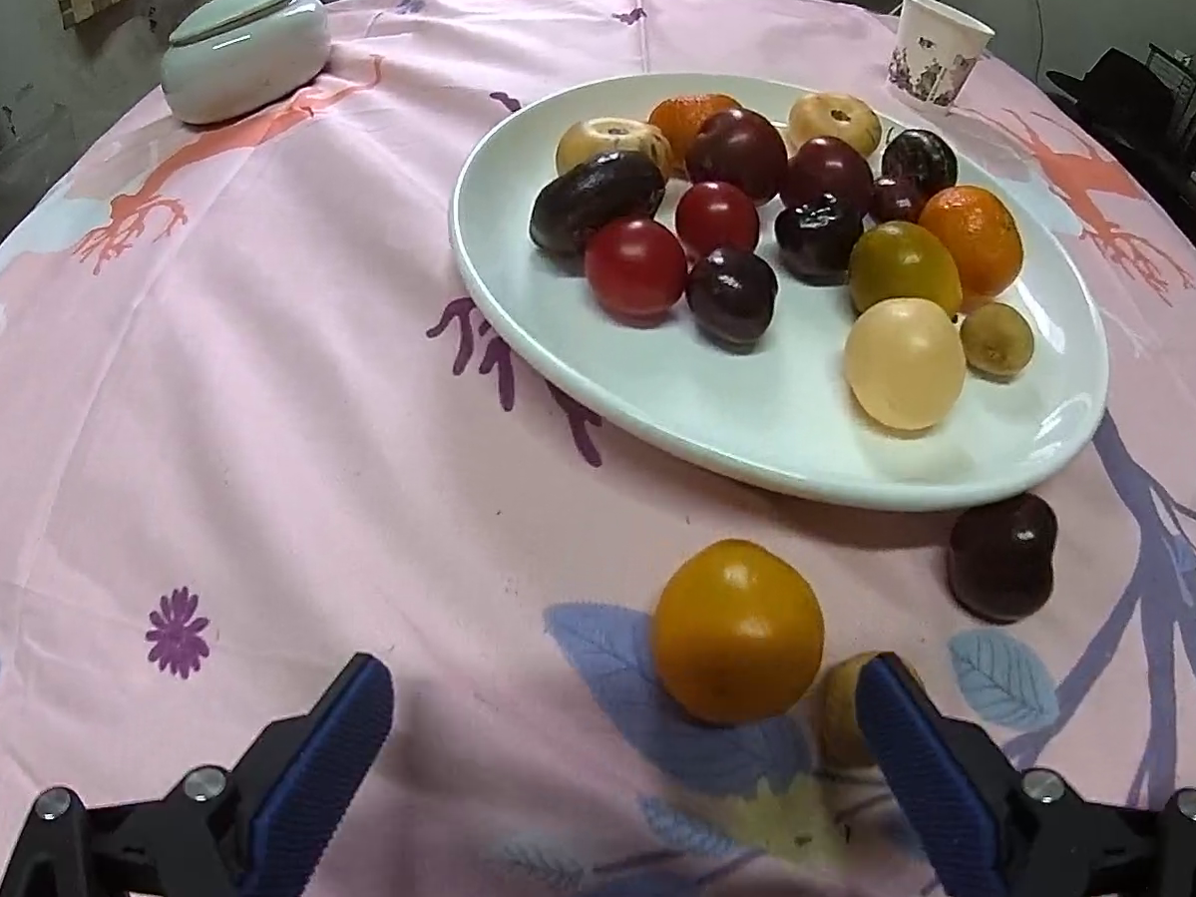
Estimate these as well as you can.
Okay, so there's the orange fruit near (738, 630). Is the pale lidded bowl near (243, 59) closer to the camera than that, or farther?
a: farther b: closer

a

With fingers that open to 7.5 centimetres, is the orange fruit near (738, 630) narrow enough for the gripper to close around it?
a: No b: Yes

b

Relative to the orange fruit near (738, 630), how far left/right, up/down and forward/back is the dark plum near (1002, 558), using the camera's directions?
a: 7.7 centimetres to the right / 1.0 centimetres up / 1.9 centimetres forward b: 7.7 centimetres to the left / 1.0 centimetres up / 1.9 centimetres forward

a

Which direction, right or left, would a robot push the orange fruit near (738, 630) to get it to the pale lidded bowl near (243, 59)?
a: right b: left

b

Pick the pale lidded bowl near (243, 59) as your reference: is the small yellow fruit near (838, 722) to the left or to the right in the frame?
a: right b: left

a

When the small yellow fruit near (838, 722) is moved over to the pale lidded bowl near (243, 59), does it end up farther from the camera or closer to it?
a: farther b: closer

a

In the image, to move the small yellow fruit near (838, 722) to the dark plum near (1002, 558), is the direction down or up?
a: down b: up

b

